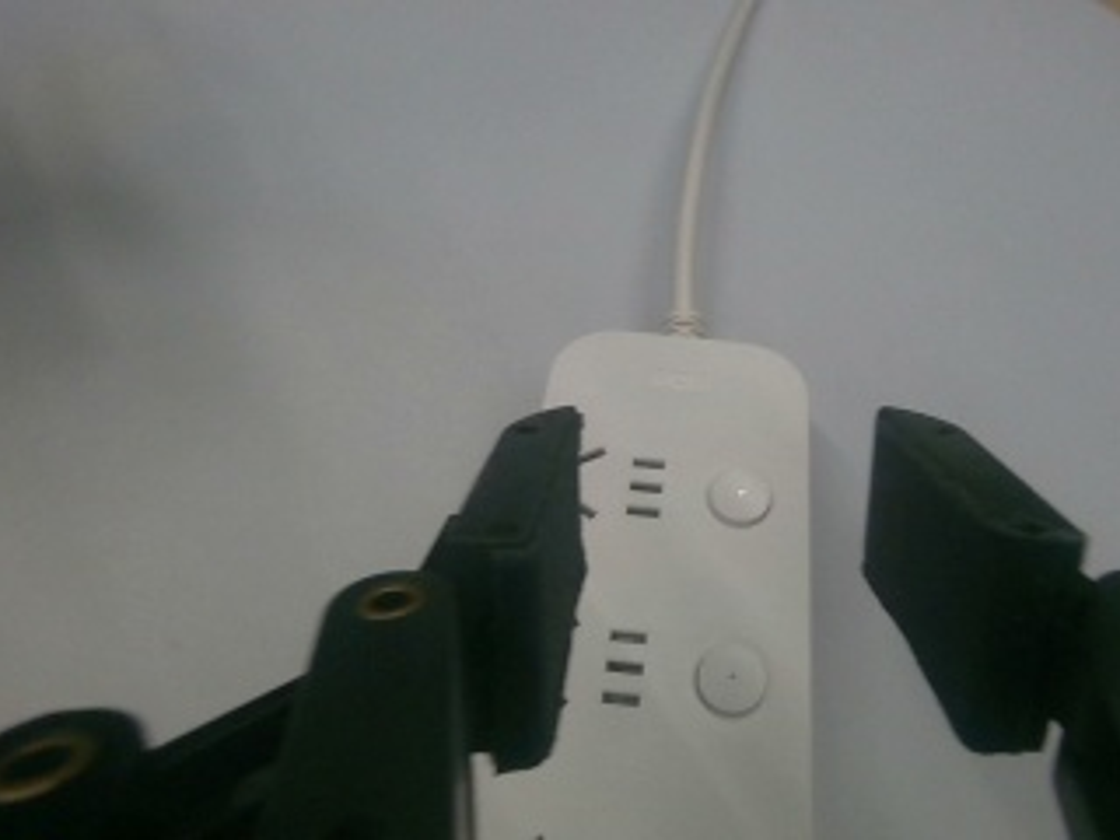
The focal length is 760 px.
If the centre marker had to be moved to sit on the round switch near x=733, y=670, should the marker go left or right?
A) right
B) left
A)
Suppose the planner flips the frame vertically. Which side, left or right, holds the round switch?
A) left
B) right
B)
